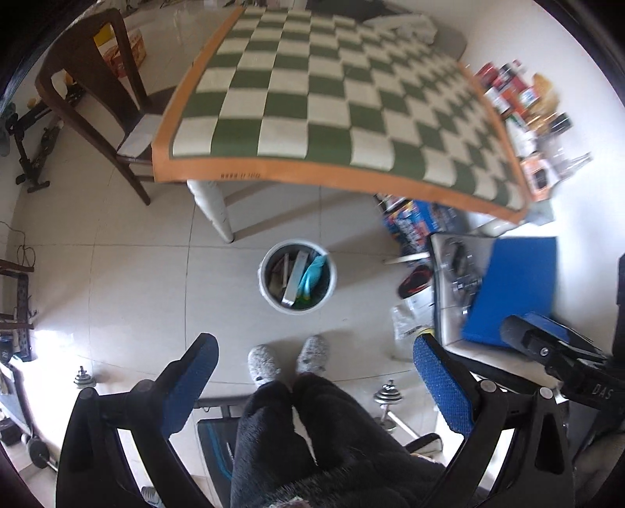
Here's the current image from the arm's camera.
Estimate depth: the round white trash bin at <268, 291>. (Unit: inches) About 30.3 in.
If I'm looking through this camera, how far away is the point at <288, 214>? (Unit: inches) About 42.6 in.
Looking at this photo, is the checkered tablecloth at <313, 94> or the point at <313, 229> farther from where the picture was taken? The point at <313, 229>.
